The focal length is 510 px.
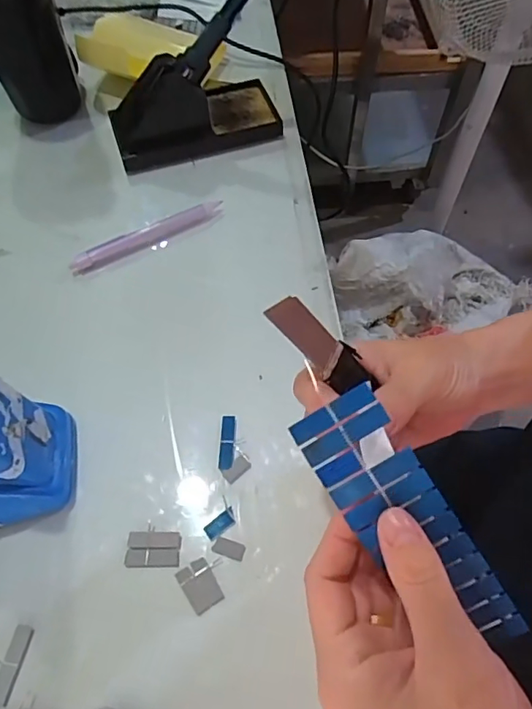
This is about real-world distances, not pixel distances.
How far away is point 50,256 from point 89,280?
50 millimetres

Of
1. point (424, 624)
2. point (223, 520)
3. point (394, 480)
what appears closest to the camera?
point (424, 624)

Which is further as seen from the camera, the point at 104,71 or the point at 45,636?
the point at 104,71

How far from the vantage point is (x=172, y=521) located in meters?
0.337

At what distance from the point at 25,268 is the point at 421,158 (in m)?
1.276

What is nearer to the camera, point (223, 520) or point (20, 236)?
point (223, 520)

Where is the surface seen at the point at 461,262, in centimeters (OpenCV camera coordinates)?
(36.7, -17.3, 95.3)

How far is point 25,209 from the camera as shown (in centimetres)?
47.6

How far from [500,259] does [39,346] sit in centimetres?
136.5

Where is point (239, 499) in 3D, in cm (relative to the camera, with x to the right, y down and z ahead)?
(-1.8, 9.6, 34.4)

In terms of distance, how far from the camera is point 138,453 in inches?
14.25

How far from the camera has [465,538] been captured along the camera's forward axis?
0.211 meters

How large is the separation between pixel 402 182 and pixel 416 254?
2.155 feet

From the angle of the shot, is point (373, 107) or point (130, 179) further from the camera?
point (373, 107)

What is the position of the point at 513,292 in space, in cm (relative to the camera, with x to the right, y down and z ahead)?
(45.3, -11.4, 92.8)

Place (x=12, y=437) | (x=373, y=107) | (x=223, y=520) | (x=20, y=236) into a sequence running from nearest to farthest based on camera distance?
(x=12, y=437), (x=223, y=520), (x=20, y=236), (x=373, y=107)

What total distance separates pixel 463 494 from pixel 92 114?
0.516 metres

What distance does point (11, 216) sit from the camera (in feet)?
1.552

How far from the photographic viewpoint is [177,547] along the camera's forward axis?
0.329 meters

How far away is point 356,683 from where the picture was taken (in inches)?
7.19

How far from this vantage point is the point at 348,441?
8.38 inches

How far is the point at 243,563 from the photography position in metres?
0.326

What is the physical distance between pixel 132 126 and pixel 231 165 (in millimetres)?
97
